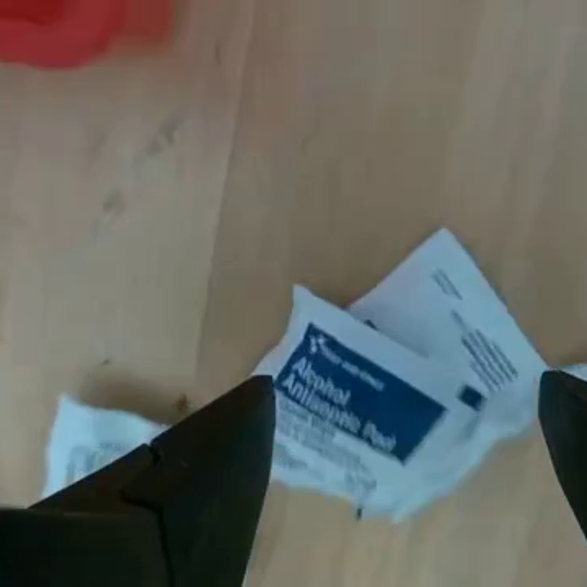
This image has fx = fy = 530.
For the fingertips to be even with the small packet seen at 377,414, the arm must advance 0.7 centimetres.
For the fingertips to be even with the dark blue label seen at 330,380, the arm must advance 1.0 centimetres.
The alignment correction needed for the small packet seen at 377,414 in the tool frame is 0.5 centimetres to the left and 1.0 centimetres down.
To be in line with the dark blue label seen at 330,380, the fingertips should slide 1.6 centimetres to the left.
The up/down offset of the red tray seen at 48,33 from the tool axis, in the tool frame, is 6.3 centimetres up.
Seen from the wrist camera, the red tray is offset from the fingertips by 4.4 centimetres to the left.
